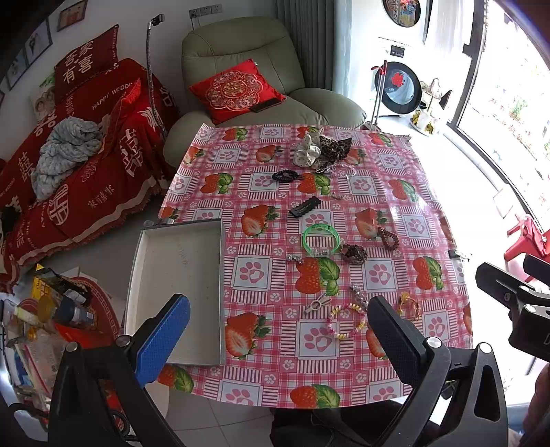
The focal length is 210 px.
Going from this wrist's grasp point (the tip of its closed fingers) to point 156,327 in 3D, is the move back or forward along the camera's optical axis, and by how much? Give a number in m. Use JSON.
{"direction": "back", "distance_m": 0.050}

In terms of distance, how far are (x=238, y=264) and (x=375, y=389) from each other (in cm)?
35.4

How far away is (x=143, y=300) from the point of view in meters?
0.37

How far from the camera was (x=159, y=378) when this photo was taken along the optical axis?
29.0 centimetres

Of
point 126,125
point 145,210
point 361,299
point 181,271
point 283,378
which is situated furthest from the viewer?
point 145,210

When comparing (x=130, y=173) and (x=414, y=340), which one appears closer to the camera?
(x=414, y=340)

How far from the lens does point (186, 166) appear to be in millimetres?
581

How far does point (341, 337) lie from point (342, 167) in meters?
0.43

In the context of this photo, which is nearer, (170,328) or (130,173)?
(170,328)

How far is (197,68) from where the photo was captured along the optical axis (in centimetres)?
94.1

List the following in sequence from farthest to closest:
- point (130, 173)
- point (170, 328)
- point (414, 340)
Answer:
point (130, 173), point (170, 328), point (414, 340)

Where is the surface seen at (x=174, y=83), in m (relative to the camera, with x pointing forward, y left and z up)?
(1.225, 0.822, 1.212)

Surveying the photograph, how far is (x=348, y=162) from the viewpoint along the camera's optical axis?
1.839ft

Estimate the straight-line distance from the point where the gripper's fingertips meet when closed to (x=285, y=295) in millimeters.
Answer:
257

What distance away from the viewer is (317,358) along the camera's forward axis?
31.3 cm

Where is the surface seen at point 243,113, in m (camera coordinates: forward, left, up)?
(0.943, 0.172, 0.615)

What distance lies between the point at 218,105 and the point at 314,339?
1110 mm

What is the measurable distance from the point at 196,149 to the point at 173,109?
1.12 metres

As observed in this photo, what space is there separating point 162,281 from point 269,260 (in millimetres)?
234

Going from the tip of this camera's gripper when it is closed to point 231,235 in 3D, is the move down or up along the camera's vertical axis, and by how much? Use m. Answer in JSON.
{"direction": "up", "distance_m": 0.034}

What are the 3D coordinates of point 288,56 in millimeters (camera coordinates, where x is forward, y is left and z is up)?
(1025, -73, 1174)

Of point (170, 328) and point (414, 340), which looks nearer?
point (414, 340)

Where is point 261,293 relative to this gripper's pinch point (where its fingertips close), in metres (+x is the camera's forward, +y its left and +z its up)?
(0.250, 0.029, -0.072)

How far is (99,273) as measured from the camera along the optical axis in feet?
3.25

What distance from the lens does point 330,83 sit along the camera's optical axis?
1027 mm

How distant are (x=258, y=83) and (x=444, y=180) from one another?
5.178 ft

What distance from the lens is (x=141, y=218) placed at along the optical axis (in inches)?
46.04
